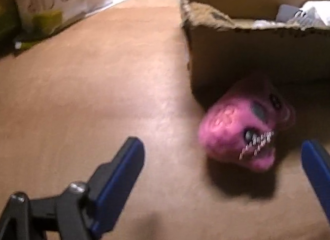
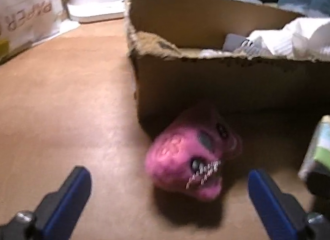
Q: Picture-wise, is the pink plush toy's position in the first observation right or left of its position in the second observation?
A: Right.
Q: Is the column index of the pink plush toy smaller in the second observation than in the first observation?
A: Yes.
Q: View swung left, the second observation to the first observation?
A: Yes.
